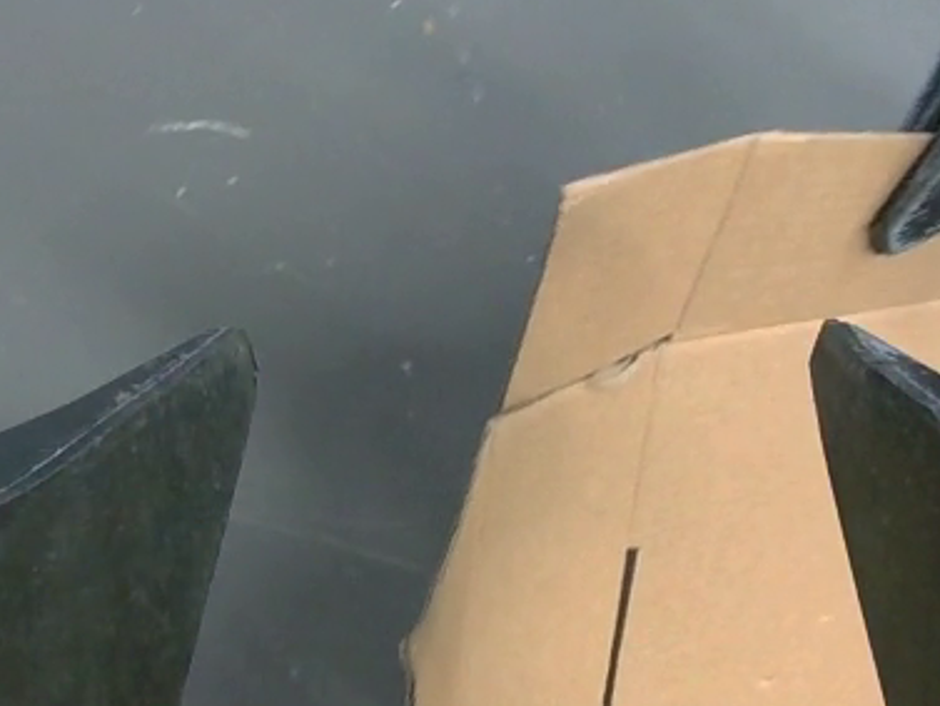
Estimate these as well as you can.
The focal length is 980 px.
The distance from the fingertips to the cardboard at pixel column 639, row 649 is 15.4 cm.
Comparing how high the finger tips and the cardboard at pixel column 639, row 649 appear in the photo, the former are higher.
